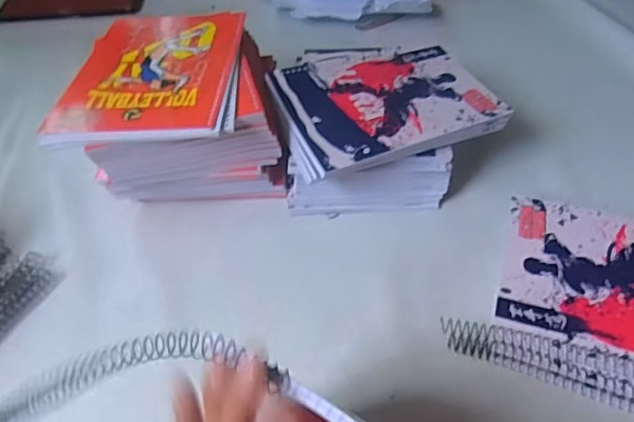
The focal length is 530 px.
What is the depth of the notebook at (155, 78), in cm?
50.8
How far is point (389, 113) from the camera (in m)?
0.52
